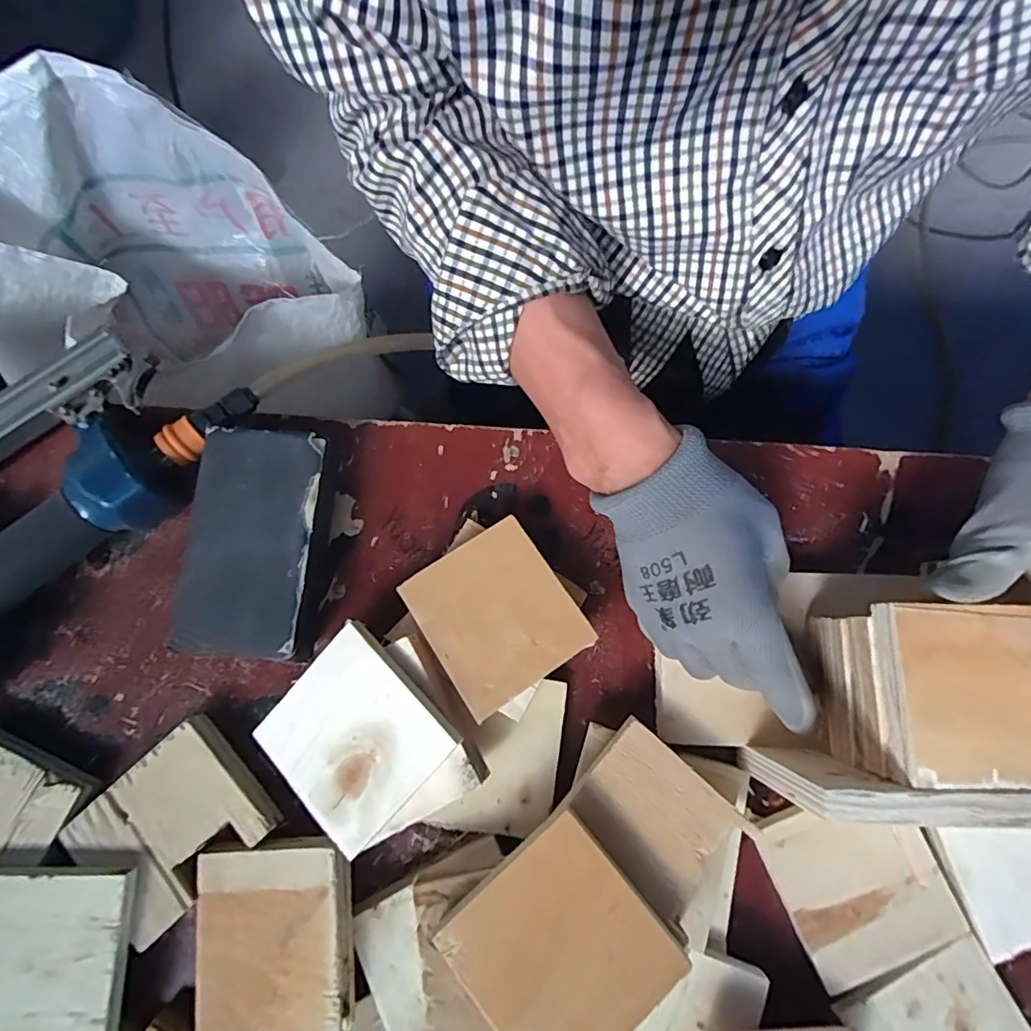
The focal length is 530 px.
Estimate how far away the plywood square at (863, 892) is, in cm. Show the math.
Opposite edges: (802, 811), (884, 976)
Physical span ≈ 10.7 cm
Apparent span = √((884 - 802)² + (976 - 811)²) = 184 px
Depth = focal length × physical span / apparent span = 530 × 10.7 / 184 = 30.8 cm
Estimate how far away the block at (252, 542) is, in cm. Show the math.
Opposite edges: (266, 429), (240, 659)
Physical span ≈ 14.4 cm
Apparent span = √((266 - 240)² + (659 - 429)²) = 231 px
Depth = focal length × physical span / apparent span = 530 × 14.4 / 231 = 33.0 cm
